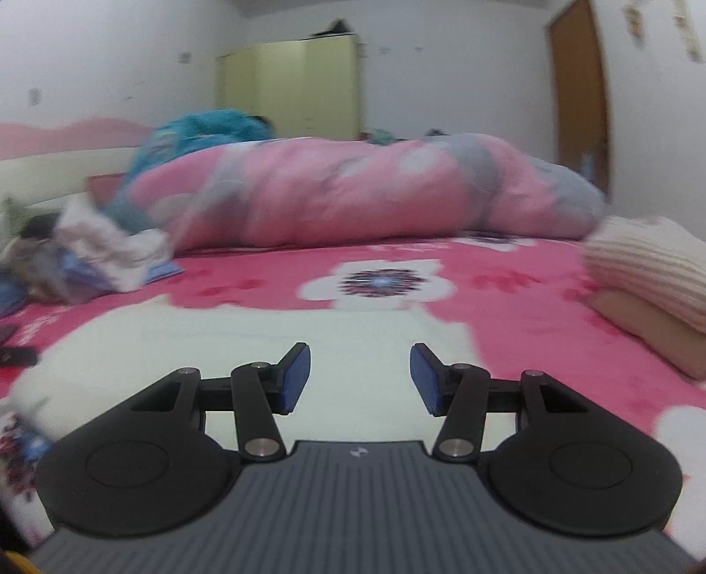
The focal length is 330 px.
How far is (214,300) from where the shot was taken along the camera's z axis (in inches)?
19.99

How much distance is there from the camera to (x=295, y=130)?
209.9cm

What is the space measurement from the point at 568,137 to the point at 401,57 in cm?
142.1

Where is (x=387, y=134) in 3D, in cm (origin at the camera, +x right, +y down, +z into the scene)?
(21.3, -107.2, 233.4)

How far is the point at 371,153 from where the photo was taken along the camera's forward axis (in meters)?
0.776

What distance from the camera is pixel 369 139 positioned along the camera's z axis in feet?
7.557

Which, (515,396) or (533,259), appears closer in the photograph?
(515,396)

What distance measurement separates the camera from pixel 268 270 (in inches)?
24.75

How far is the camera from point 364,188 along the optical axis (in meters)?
0.715

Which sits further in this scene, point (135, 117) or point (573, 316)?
point (135, 117)

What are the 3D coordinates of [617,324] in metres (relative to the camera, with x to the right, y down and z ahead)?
(0.354, 0.065, 0.348)

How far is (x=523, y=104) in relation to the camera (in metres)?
2.122

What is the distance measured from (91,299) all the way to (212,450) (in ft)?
2.184

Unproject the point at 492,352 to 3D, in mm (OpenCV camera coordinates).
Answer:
(142, 80, 327)

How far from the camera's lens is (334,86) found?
6.569ft

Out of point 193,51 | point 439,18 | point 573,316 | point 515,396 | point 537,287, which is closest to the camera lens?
point 515,396

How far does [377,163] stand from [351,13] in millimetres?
2365

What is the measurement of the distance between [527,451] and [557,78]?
286.1 cm

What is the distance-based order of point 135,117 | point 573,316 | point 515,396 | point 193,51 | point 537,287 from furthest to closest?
point 193,51 → point 135,117 → point 537,287 → point 573,316 → point 515,396

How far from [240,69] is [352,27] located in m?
0.991

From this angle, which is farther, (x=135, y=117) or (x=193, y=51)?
(x=193, y=51)

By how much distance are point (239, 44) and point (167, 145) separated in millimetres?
2128

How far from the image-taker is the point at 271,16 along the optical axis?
221.5cm
